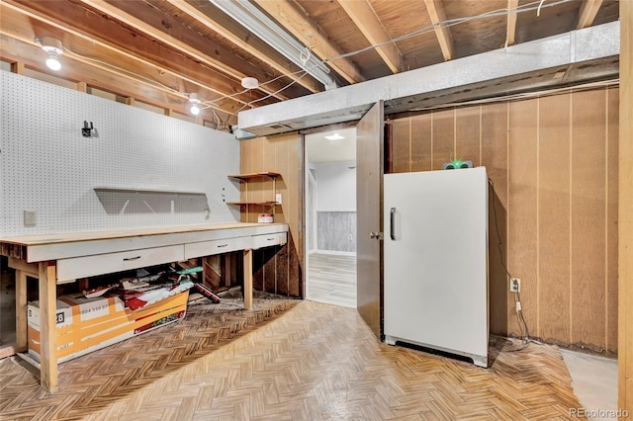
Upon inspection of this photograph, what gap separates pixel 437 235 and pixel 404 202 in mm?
368

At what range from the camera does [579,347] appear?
226cm

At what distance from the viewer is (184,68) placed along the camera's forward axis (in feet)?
9.14

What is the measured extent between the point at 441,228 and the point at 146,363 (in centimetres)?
245

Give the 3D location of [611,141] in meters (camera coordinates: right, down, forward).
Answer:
(2.25, -0.52, 2.16)

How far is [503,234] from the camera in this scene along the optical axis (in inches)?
98.8

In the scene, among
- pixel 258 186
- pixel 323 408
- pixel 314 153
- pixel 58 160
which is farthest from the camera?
pixel 314 153

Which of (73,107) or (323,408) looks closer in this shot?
(323,408)

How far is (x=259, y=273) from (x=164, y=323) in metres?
1.40

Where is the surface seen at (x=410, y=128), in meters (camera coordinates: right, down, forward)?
(0.96, -0.83, 2.88)

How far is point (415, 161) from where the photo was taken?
2.87 m

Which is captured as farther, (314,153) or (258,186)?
(314,153)

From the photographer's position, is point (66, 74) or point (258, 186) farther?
point (258, 186)

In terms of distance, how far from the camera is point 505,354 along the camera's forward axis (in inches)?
88.4

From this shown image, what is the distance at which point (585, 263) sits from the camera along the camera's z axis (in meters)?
2.24

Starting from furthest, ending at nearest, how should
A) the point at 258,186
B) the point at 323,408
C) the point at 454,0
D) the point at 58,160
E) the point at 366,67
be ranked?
the point at 258,186, the point at 366,67, the point at 58,160, the point at 454,0, the point at 323,408

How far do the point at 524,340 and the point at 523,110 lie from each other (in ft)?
6.48

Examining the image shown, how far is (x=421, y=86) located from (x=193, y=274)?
3268 mm

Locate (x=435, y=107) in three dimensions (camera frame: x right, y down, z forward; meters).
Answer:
(1.15, -1.00, 2.73)

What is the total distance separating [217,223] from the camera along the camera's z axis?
12.1ft

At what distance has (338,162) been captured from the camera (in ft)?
23.1

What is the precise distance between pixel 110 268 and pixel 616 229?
3740 millimetres

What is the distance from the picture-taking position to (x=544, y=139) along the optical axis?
236 centimetres
